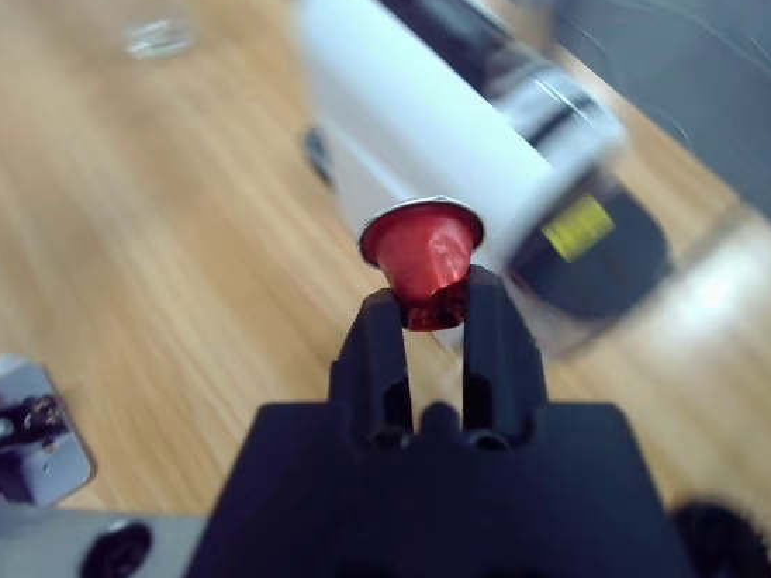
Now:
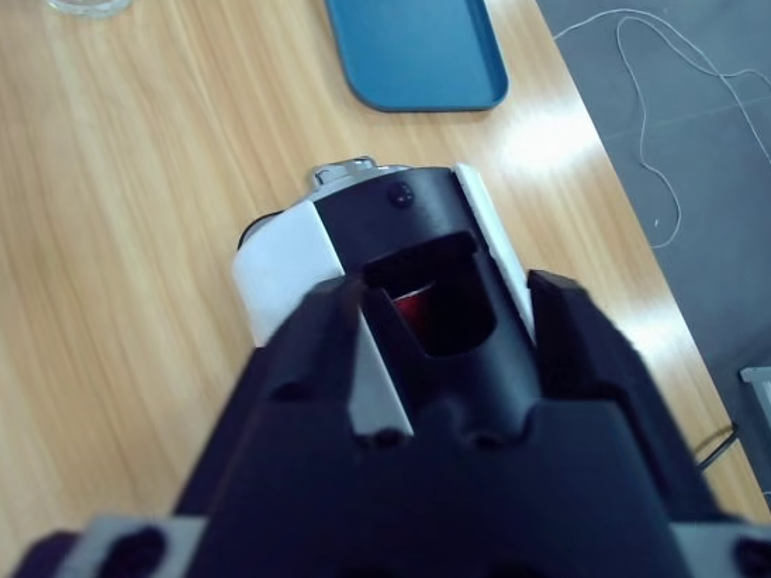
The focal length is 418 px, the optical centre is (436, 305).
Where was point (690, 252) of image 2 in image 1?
[711, 167]
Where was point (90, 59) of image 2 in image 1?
[182, 78]
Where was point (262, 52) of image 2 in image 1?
[285, 48]
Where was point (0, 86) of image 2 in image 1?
[132, 104]
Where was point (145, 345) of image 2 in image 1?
[263, 225]
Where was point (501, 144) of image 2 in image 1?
hidden
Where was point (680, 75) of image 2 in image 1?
[641, 24]
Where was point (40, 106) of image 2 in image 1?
[160, 109]
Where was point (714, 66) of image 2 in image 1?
[671, 6]
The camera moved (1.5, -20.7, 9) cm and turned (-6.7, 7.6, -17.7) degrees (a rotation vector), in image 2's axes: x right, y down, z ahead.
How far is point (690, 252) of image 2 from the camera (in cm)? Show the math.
Match in image 1: (711, 167)
Lens distortion: small
Corrected for the turn = (711, 167) rotated by (6.7, -7.6, 17.7) degrees = (679, 204)
Parallax in y = 204 - 252 = -48 px
Pixels from centre = 204 - 305 = -101 px
Depth = (focal length * move down - pixels from centre * move ahead) / parallax = (418 * (-20.7) - (-101) * 9) / (-48) = (-8652.6 - (-909)) / (-48) = -7743.6 / (-48) = 161.3 cm
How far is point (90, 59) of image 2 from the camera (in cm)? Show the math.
Match in image 1: (182, 78)
Lens distortion: too large to triangulate
Depth ≈ 30.6 cm
